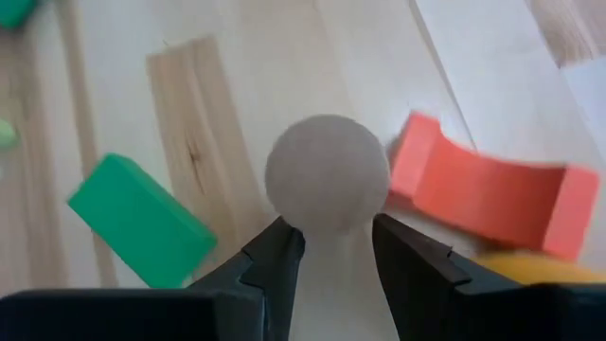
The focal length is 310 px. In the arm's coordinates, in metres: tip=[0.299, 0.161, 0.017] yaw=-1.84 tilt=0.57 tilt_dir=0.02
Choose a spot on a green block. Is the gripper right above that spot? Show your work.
Green block: pixel (137, 220)
Where the gripper would land: (337, 225)
Gap right in the image: about -0.083 m
Gap up in the image: about 0.002 m
Image right, in the arm's axes = (cos(yaw), sin(yaw)) = (cos(-1.84), sin(-1.84)) = (-0.266, -0.964)
Image up, in the arm's axes = (-sin(yaw), cos(yaw)) = (0.964, -0.266)
Move = gap right * image right + gap up * image up = -0.083 * (-0.266, -0.964) + 0.002 * (0.964, -0.266) = (0.024, 0.079) m
Goal = tip + move = (0.299, 0.161) + (0.024, 0.079) = (0.323, 0.240) m
Length of the move = sqrt(0.024^2 + 0.079^2) = 0.083 m
Lined up (within 0.02 m)? 0.083 >= 0.02, so no
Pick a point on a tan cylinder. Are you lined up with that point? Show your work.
Tan cylinder: pixel (326, 175)
Where the gripper would land: (337, 225)
Gap right in the image: about 0.001 m
Gap up in the image: about 0.012 m
Image right, in the arm's axes = (cos(yaw), sin(yaw)) = (cos(-1.84), sin(-1.84)) = (-0.266, -0.964)
Image up, in the arm's axes = (-sin(yaw), cos(yaw)) = (0.964, -0.266)
Move = gap right * image right + gap up * image up = 0.001 * (-0.266, -0.964) + 0.012 * (0.964, -0.266) = (0.011, -0.004) m
Goal = tip + move = (0.299, 0.161) + (0.011, -0.004) = (0.310, 0.157) m
Length of the move = sqrt(0.011^2 + (-0.004)^2) = 0.012 m
Lined up (within 0.02 m)? 0.012 < 0.02, so yes
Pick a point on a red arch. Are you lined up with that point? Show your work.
Red arch: pixel (491, 193)
Where the gripper would land: (337, 225)
Gap right in the image: about 0.055 m
Gap up in the image: about 0.011 m
Image right, in the arm's axes = (cos(yaw), sin(yaw)) = (cos(-1.84), sin(-1.84)) = (-0.266, -0.964)
Image up, in the arm's axes = (-sin(yaw), cos(yaw)) = (0.964, -0.266)
Move = gap right * image right + gap up * image up = 0.055 * (-0.266, -0.964) + 0.011 * (0.964, -0.266) = (-0.004, -0.056) m
Goal = tip + move = (0.299, 0.161) + (-0.004, -0.056) = (0.295, 0.105) m
Length of the move = sqrt((-0.004)^2 + (-0.056)^2) = 0.056 m
Lined up (within 0.02 m)? 0.056 >= 0.02, so no
